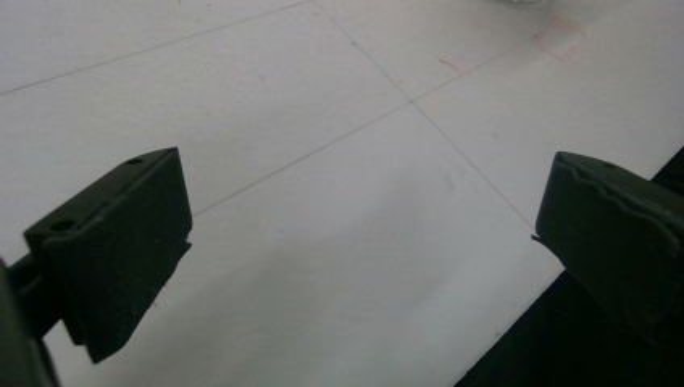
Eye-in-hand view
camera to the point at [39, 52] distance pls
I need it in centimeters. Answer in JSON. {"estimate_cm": 15.8}
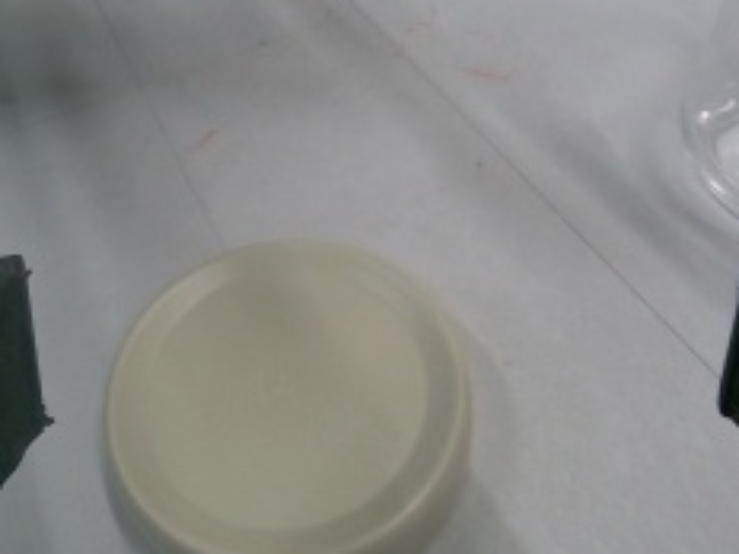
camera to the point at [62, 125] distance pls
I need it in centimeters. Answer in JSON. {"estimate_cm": 23.4}
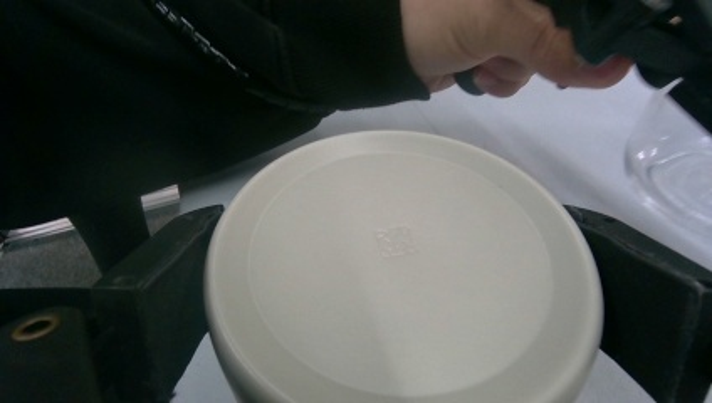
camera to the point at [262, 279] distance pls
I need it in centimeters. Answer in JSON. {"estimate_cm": 7.0}
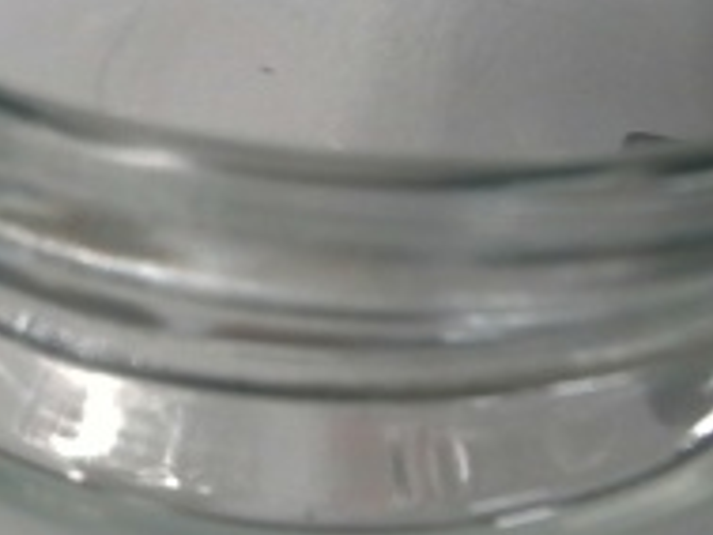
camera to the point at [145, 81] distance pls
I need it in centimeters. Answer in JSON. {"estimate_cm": 22.7}
